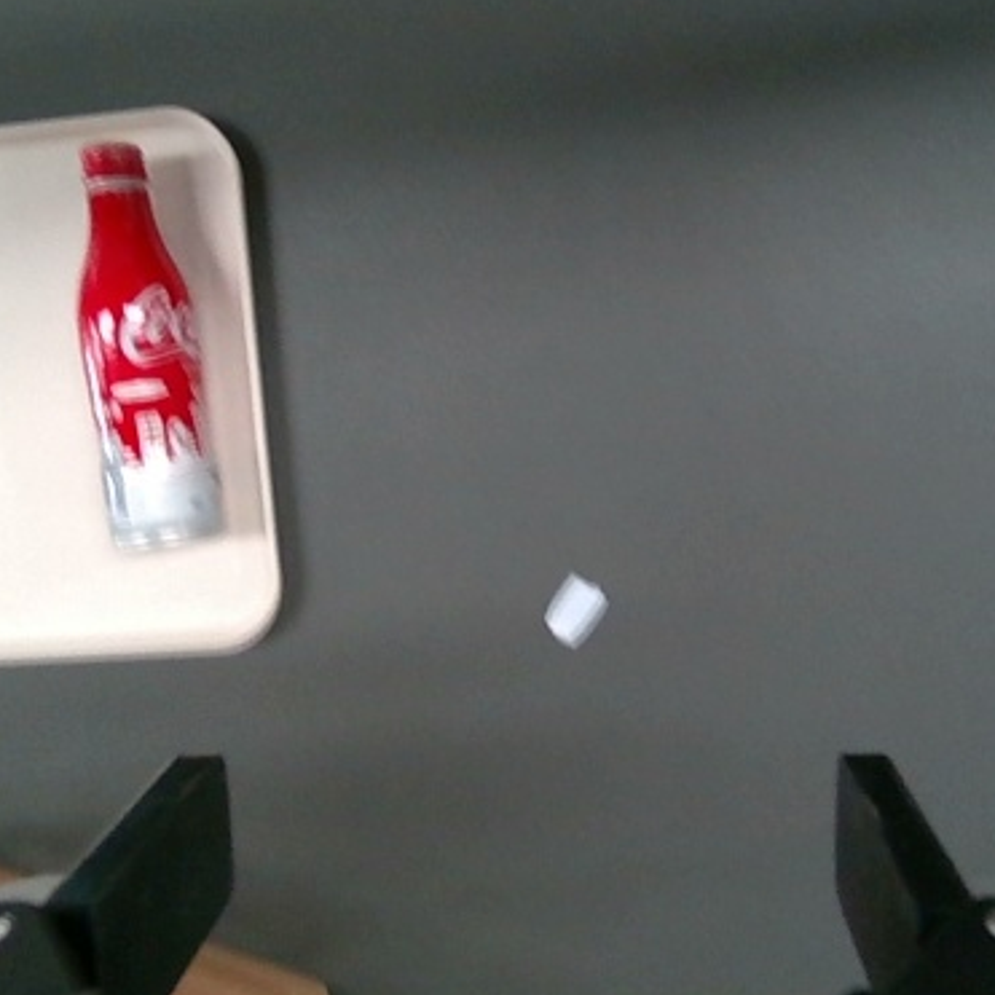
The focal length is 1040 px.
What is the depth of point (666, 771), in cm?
50.8
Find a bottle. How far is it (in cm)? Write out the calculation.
Position in the image: (135, 309)
Endpoints: (110, 143), (168, 542)
Span in the image = sqrt((168 - 110)^2 + (542 - 143)^2) = 403 px
True span: about 18.8 cm
Distance = focal length * true span / span in the image = 1040 * 18.8 / 403 = 48.5 cm
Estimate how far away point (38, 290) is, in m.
0.52
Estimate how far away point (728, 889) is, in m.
0.51
